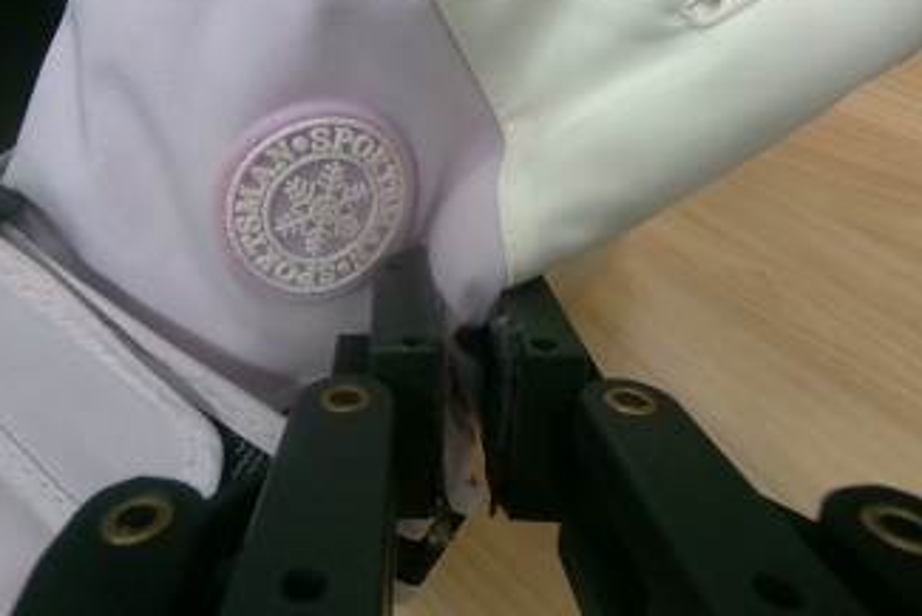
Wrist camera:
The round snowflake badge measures 1 inch across.
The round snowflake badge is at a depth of 3 inches.
